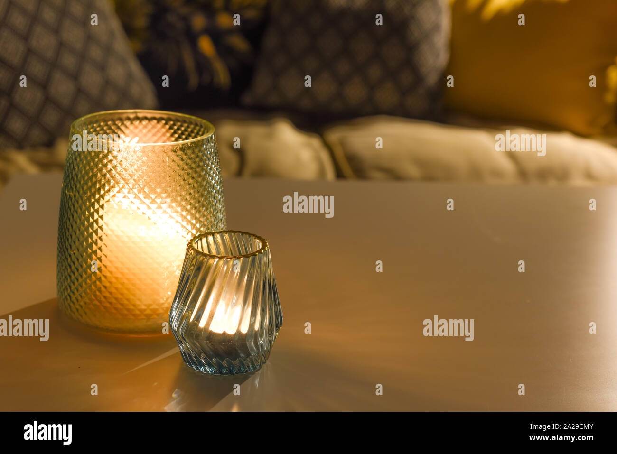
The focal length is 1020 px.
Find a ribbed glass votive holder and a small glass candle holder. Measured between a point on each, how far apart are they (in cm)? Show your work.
Ribbed glass votive holder: at (226, 303), depth ≈ 54.4 cm
Small glass candle holder: at (133, 214), depth ≈ 57.7 cm
Gap across the image ≈ 7.4 cm
Depth gap = 57.7 - 54.4 = 3.3 cm
Straight-line distance = sqrt(gap across the image^2 + depth gap^2) = sqrt(7.4^2 + 3.3^2) = 8.1 cm
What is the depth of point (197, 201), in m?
0.58
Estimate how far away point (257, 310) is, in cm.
54.9
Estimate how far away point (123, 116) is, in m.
0.63
